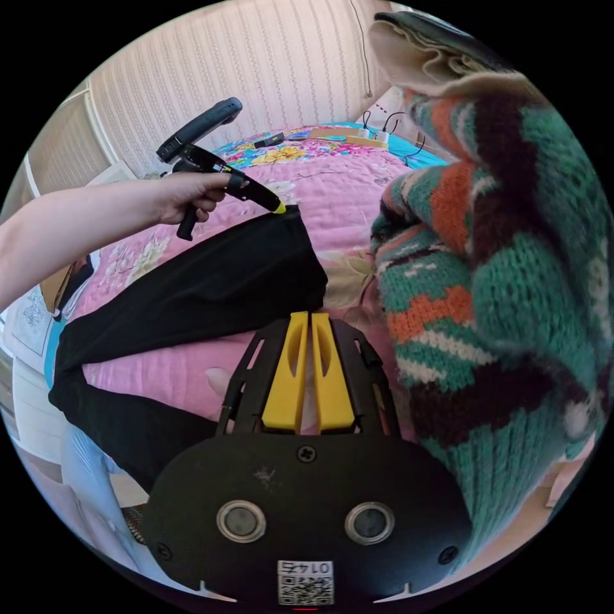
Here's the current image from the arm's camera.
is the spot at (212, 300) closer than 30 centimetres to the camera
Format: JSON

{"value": true}

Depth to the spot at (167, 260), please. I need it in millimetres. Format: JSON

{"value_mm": 300}

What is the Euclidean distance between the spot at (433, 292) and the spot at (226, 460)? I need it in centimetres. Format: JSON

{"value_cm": 10.4}

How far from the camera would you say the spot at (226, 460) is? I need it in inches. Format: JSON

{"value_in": 1.6}

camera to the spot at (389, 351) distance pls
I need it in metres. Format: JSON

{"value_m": 0.166}

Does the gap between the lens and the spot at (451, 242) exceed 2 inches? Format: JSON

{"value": true}

